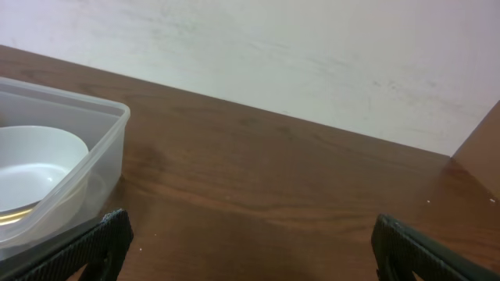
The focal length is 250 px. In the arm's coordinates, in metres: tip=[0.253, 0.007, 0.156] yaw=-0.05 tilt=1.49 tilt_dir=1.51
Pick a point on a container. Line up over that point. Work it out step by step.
Container: at (35, 104)
Spot straight below the gripper: below the picture
Error right in the picture: about -0.226 m
Error up in the picture: about 0.192 m
Picture right, in the arm's axes = (cos(yaw), sin(yaw)) = (cos(-0.05), sin(-0.05)) = (0.999, -0.050)
Picture up, in the arm's axes = (-sin(yaw), cos(yaw)) = (0.050, 0.999)
Move = error right * picture right + error up * picture up = -0.226 * (0.999, -0.050) + 0.192 * (0.050, 0.999) = (-0.216, 0.203) m
New position = tip + move = (0.253, 0.007) + (-0.216, 0.203) = (0.037, 0.210) m
Length of the move = sqrt((-0.216)^2 + 0.203^2) = 0.296 m
Lined up already (within 0.02 m)? 0.296 >= 0.02, so no
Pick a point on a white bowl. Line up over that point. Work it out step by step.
White bowl: at (42, 151)
Spot straight below the gripper: below the picture
Error right in the picture: about -0.203 m
Error up in the picture: about 0.160 m
Picture right, in the arm's axes = (cos(yaw), sin(yaw)) = (cos(-0.05), sin(-0.05)) = (0.999, -0.050)
Picture up, in the arm's axes = (-sin(yaw), cos(yaw)) = (0.050, 0.999)
Move = error right * picture right + error up * picture up = -0.203 * (0.999, -0.050) + 0.160 * (0.050, 0.999) = (-0.195, 0.170) m
New position = tip + move = (0.253, 0.007) + (-0.195, 0.170) = (0.058, 0.177) m
Length of the move = sqrt((-0.195)^2 + 0.170^2) = 0.259 m
Lined up already (within 0.02 m)? 0.259 >= 0.02, so no
